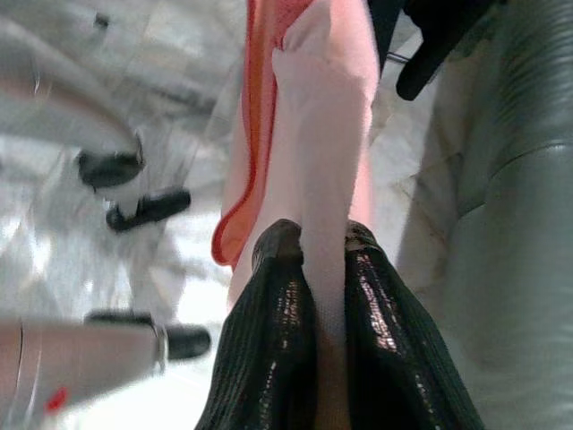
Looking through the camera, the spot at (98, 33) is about 96.8 centimeters away.
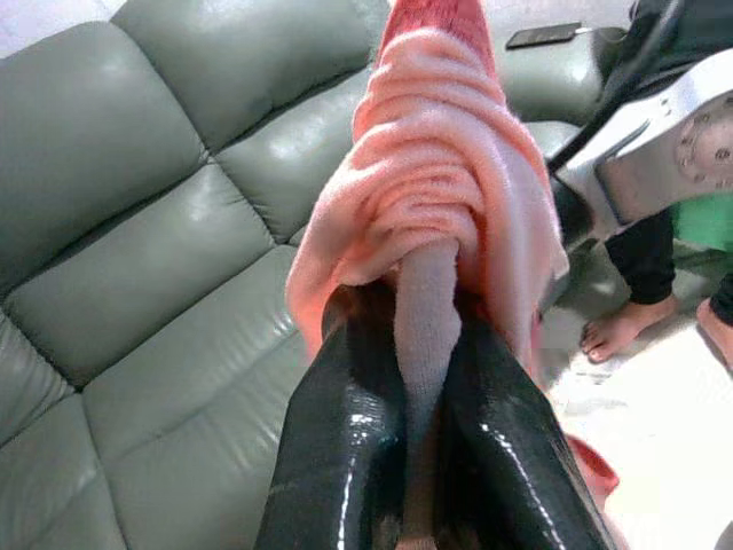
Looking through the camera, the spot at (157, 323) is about 92.3 centimeters away.
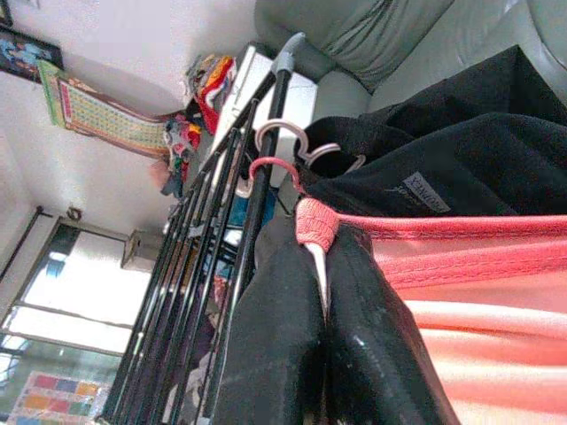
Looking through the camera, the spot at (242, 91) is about 108.9 centimeters away.
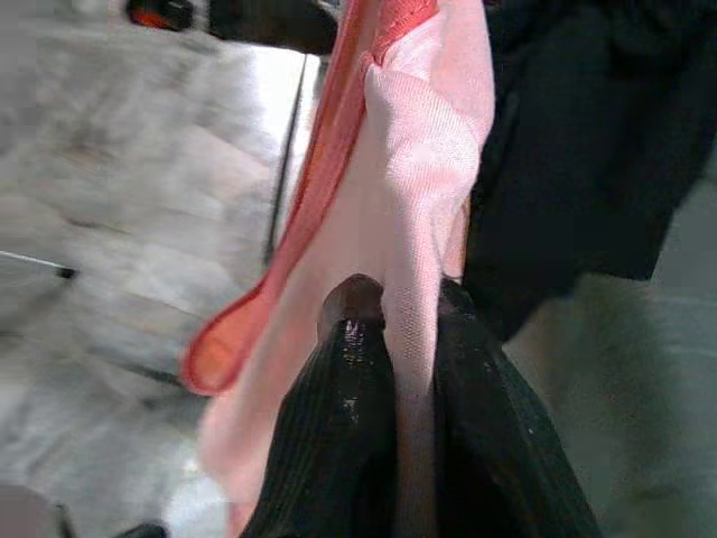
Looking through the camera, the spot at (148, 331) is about 87.7 centimeters away.
